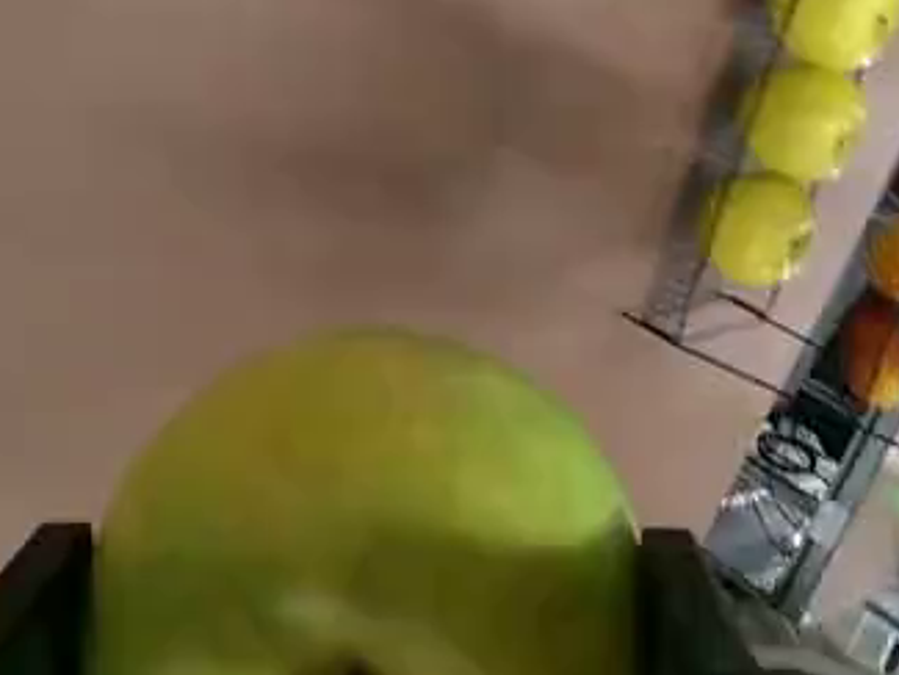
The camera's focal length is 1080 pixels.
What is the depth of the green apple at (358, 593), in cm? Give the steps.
Physical span ≈ 6.8 cm
Opposite edges: (95, 593), (632, 593)
Apparent span = 632 - 95 = 537 px
Distance = focal length · physical span / apparent span = 1080 · 6.8 / 537 = 13.7 cm
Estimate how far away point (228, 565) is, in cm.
12.8
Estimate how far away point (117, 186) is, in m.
0.589
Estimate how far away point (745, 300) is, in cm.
122.5
